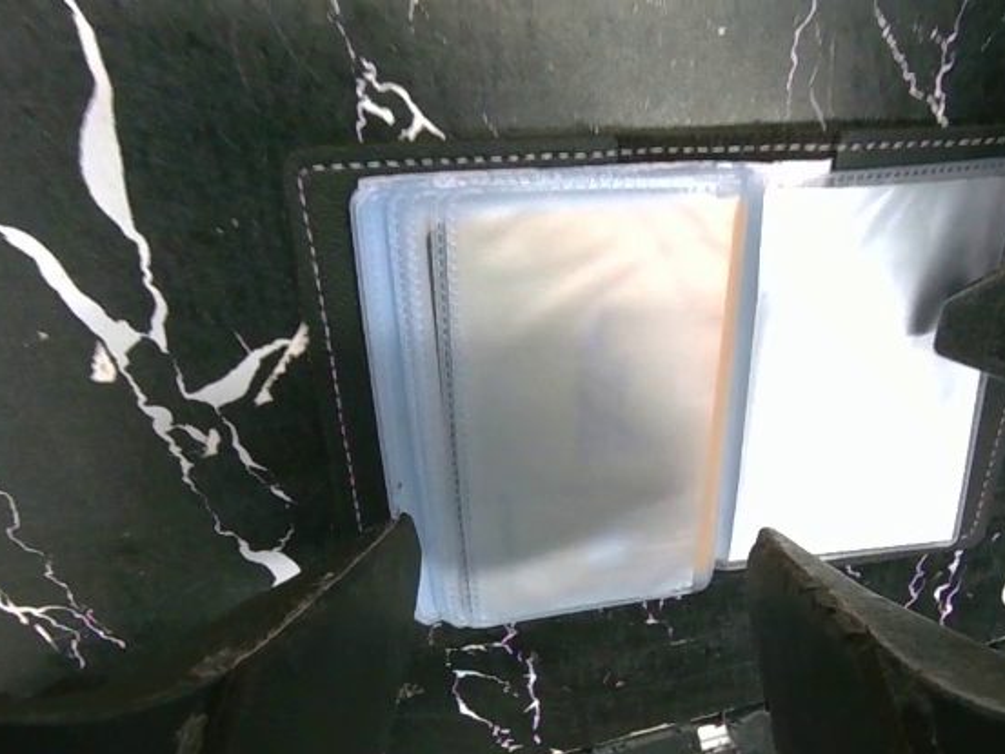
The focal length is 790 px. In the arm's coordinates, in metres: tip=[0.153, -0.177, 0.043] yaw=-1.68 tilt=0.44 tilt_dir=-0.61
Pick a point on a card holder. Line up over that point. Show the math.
Card holder: pixel (638, 377)
Going straight down, the gripper lands at: (559, 490)
Gap right in the image ≈ 0.016 m
Gap up in the image ≈ 0.024 m
Image right, in the arm's axes = (cos(yaw), sin(yaw)) = (cos(-1.68), sin(-1.68)) = (-0.109, -0.994)
Image up, in the arm's axes = (-sin(yaw), cos(yaw)) = (0.994, -0.109)
Move = gap right × image right + gap up × image up = 0.016 × (-0.109, -0.994) + 0.024 × (0.994, -0.109) = (0.022, -0.019) m
Goal = tip + move = (0.153, -0.177) + (0.022, -0.019) = (0.175, -0.196) m
Length of the move = √(0.022² + (-0.019)²) = 0.029 m
Lined up already (within 0.02 m)? 0.029 ≥ 0.02, so no
